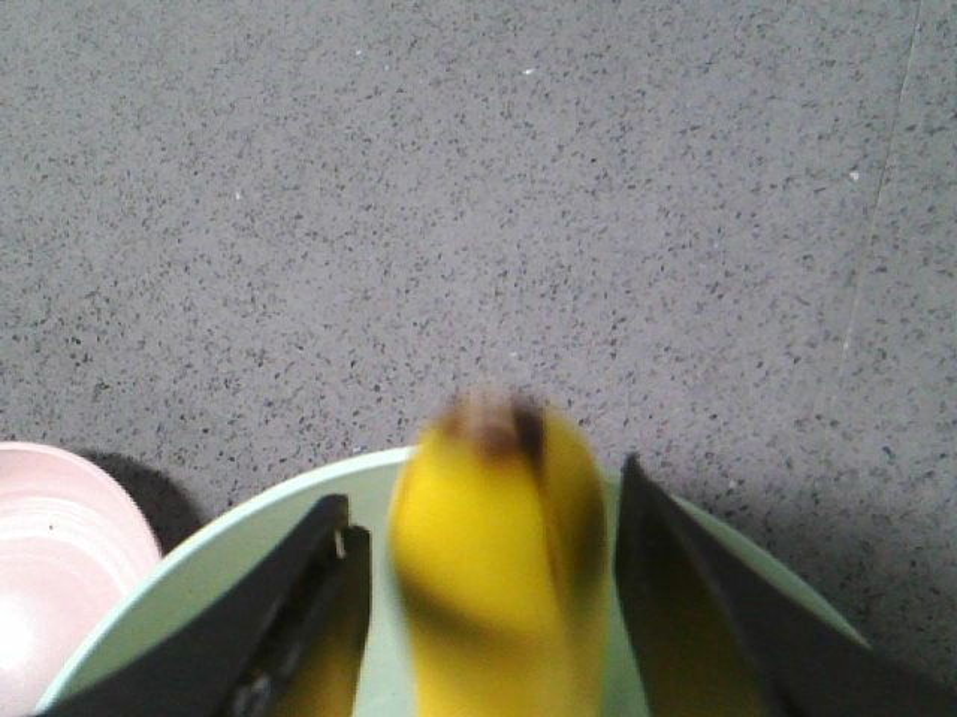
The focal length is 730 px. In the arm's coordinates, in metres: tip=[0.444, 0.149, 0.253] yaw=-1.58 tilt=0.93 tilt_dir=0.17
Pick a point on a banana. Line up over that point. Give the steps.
Banana: pixel (497, 514)
Going straight down, the gripper lands at: (492, 543)
Error right in the image ≈ 0.004 m
Error up in the image ≈ 0.000 m
Image right, in the arm's axes = (cos(yaw), sin(yaw)) = (cos(-1.58), sin(-1.58)) = (-0.009, -1.000)
Image up, in the arm's axes = (-sin(yaw), cos(yaw)) = (1.000, -0.009)
Move = error right * image right + error up * image up = 0.004 * (-0.009, -1.000) + 0.000 * (1.000, -0.009) = (0.000, -0.004) m
New position = tip + move = (0.444, 0.149) + (0.000, -0.004) = (0.444, 0.145) m
Length of the move = sqrt(0.000^2 + (-0.004)^2) = 0.004 m
Lined up before the move (within 0.02 m)? 0.004 < 0.02, so yes
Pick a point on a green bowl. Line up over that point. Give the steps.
Green bowl: pixel (217, 556)
Going straight down, the gripper lands at: (492, 543)
Error right in the image ≈ -0.074 m
Error up in the image ≈ 0.014 m
Image right, in the arm's axes = (cos(yaw), sin(yaw)) = (cos(-1.58), sin(-1.58)) = (-0.009, -1.000)
Image up, in the arm's axes = (-sin(yaw), cos(yaw)) = (1.000, -0.009)
Move = error right * image right + error up * image up = -0.074 * (-0.009, -1.000) + 0.014 * (1.000, -0.009) = (0.015, 0.074) m
New position = tip + move = (0.444, 0.149) + (0.015, 0.074) = (0.459, 0.223) m
Length of the move = sqrt(0.015^2 + 0.074^2) = 0.076 m
Lined up before the move (within 0.02 m)? 0.076 >= 0.02, so no
